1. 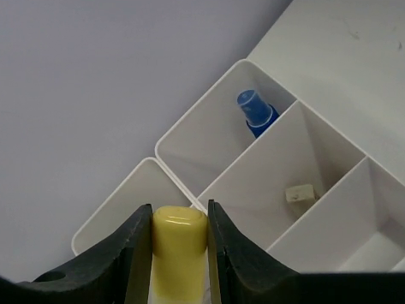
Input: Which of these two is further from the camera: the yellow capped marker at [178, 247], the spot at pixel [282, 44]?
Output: spot at pixel [282, 44]
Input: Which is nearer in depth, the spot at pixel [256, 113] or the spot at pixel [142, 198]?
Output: spot at pixel [256, 113]
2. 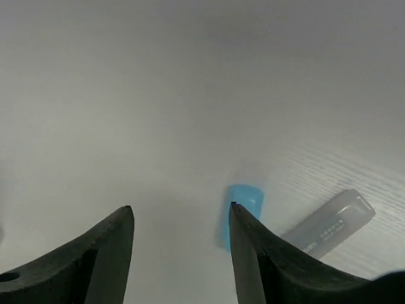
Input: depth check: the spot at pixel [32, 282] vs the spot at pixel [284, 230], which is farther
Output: spot at pixel [284, 230]
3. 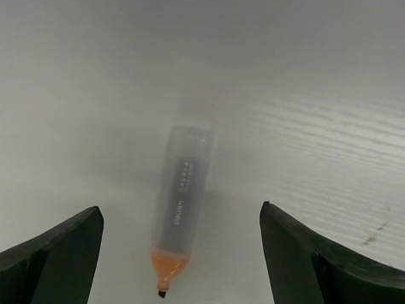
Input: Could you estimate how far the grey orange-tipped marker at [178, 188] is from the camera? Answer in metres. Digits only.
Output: 0.206
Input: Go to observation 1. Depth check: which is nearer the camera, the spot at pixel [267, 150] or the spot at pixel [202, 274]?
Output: spot at pixel [202, 274]
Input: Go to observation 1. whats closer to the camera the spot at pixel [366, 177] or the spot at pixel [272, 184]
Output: spot at pixel [366, 177]
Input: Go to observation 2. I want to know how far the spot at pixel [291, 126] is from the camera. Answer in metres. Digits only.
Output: 0.237
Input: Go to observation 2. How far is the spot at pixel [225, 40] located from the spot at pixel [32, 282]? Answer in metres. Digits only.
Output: 0.222
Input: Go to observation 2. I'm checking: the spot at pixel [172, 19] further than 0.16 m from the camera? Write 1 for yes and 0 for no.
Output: 1
